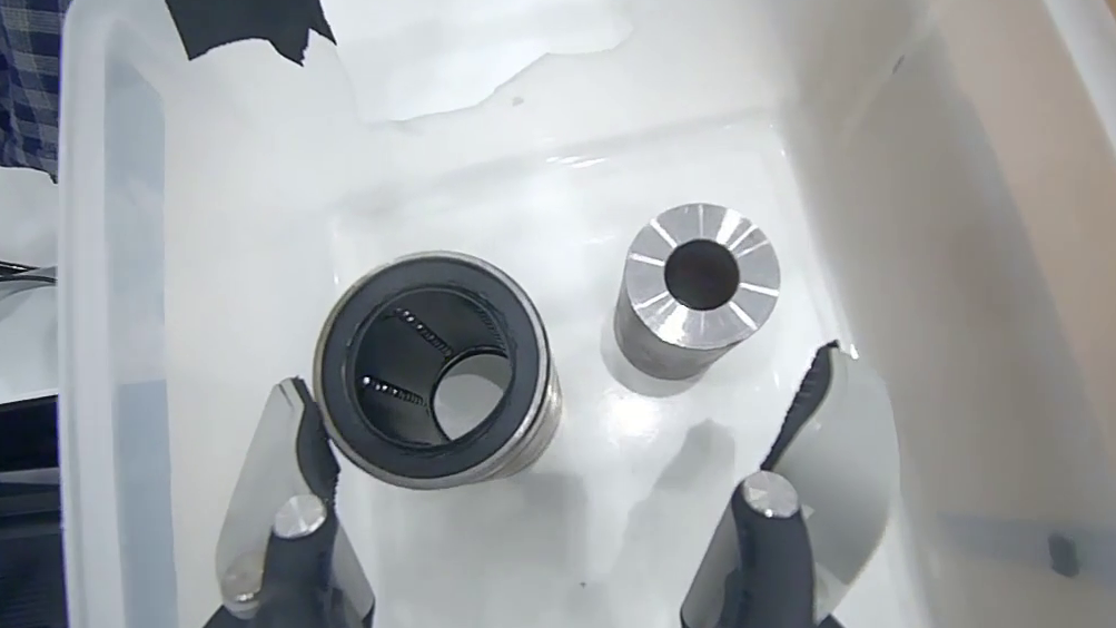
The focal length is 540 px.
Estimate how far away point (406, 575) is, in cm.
17.1
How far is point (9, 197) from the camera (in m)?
0.832
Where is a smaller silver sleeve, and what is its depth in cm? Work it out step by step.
Position in the image: (695, 291)
Edge pixels: (643, 226), (733, 347)
Size in pixels = √((733 - 643)² + (347 - 226)²) = 151 px
Actual size ≈ 3.8 cm
Distance from the camera = focal length · actual size / size in pixels = 540 · 3.8 / 151 = 13.6 cm
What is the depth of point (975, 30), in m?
0.105
